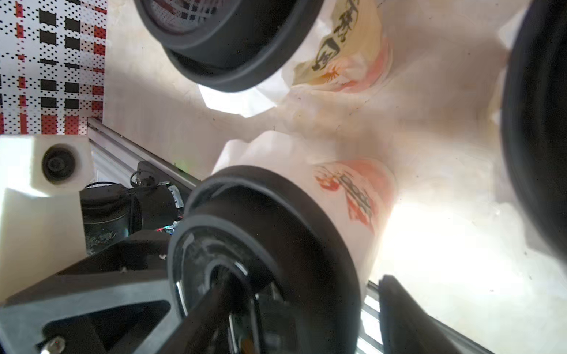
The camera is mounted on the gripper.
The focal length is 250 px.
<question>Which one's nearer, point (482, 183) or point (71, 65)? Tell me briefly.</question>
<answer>Point (482, 183), I think.</answer>
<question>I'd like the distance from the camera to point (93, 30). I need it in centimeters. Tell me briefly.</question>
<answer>Around 43.7 centimetres.</answer>
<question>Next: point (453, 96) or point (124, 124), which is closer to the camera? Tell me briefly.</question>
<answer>Pretty sure it's point (453, 96).</answer>
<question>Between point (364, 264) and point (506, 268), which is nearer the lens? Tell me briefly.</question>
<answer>Pretty sure it's point (364, 264).</answer>
